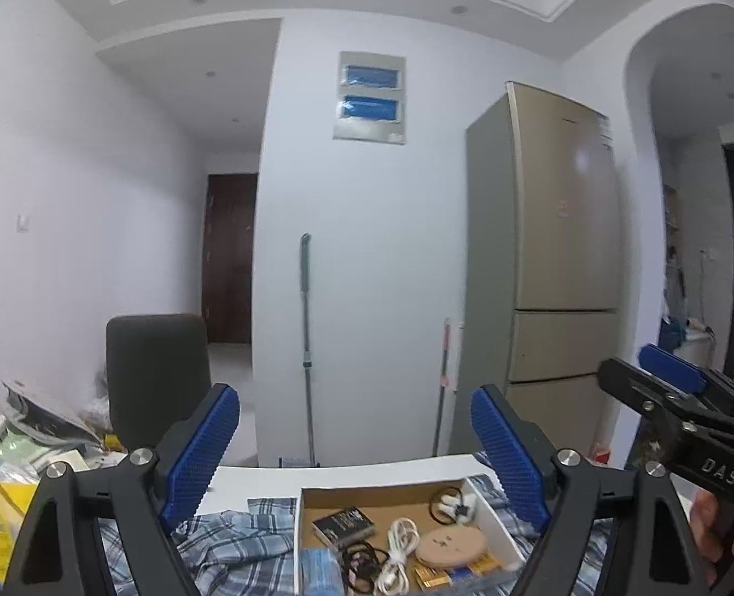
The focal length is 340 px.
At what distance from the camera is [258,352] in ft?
4.722

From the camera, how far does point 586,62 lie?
128.4 cm

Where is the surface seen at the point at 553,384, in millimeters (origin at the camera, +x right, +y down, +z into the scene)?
(689, 317, 1073)

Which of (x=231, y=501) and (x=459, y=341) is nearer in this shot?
(x=231, y=501)

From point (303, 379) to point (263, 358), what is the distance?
0.678 feet

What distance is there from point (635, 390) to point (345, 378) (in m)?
1.426

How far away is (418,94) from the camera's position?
1.424 meters

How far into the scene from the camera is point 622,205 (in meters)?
1.264

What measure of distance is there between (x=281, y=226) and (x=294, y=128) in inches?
18.39

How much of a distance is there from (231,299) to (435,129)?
10.785 feet

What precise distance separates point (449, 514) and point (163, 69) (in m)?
2.777

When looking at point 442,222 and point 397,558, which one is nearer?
point 397,558

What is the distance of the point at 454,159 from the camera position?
147.5 centimetres

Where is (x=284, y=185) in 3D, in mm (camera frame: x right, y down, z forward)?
(-364, -498, 1397)

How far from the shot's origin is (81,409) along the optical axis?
148.9 cm

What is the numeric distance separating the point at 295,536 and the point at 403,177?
1.436 m

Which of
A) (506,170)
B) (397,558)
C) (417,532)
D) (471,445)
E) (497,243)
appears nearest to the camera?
(397,558)

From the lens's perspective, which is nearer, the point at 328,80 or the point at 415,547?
the point at 415,547

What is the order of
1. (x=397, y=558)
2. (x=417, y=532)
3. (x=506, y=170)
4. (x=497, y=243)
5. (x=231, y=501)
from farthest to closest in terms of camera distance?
1. (x=497, y=243)
2. (x=506, y=170)
3. (x=231, y=501)
4. (x=417, y=532)
5. (x=397, y=558)

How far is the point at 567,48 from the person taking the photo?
4.436 ft

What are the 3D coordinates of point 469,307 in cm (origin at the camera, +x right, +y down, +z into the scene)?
(46.2, 4.2, 147.6)

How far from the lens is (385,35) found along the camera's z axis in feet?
4.491

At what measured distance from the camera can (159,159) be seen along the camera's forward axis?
8.067 ft
